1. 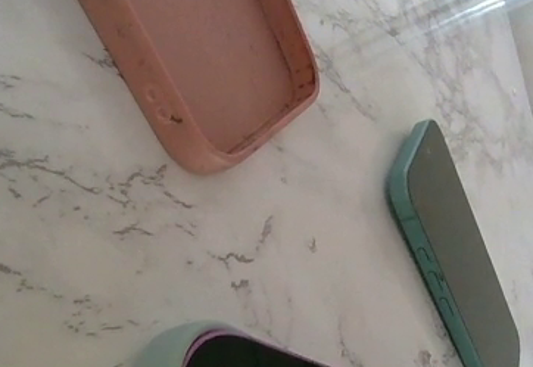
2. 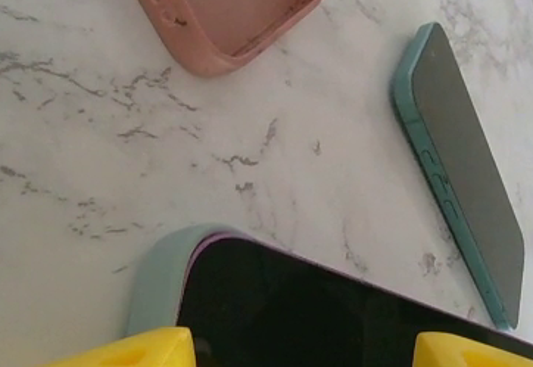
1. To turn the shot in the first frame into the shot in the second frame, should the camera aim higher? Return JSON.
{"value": "no"}
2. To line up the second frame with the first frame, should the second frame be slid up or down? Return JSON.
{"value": "down"}
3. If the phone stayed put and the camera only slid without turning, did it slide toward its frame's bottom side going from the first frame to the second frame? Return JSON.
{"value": "yes"}
